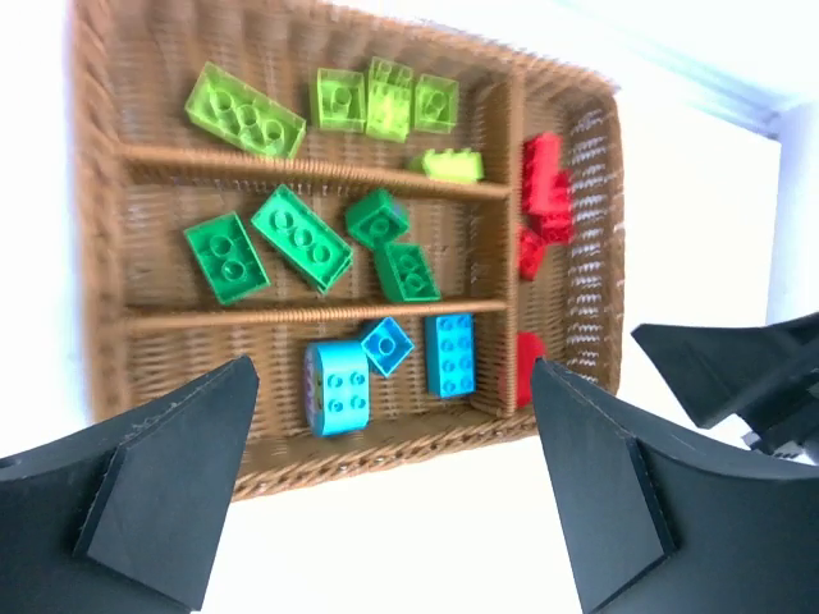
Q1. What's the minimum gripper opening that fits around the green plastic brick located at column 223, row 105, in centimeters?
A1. 3.6cm.

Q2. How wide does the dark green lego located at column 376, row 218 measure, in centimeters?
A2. 3.9cm.

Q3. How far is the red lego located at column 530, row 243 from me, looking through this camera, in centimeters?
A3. 41.8cm.

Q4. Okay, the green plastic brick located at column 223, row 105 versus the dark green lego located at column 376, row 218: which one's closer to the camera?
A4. The green plastic brick.

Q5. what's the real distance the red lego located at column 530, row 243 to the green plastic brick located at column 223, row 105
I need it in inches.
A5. 9.9in.

